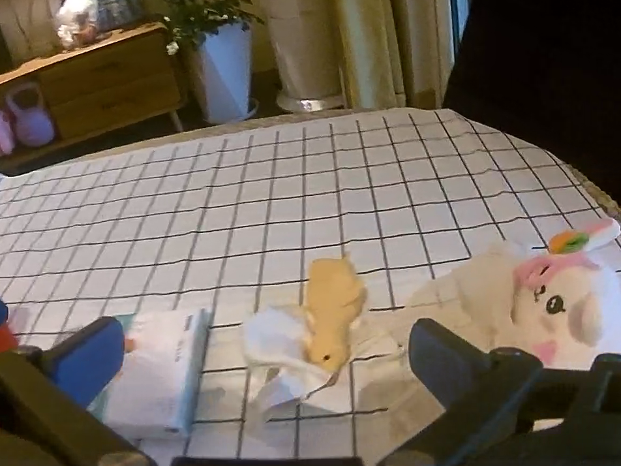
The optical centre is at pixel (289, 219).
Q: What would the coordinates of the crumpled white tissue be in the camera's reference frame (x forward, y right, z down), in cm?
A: (31.1, 0.4, 9.3)
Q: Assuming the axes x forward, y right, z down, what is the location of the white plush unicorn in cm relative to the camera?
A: (23.4, 16.6, 5.8)
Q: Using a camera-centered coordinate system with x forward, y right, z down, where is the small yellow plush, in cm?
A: (33.9, 4.4, 7.3)
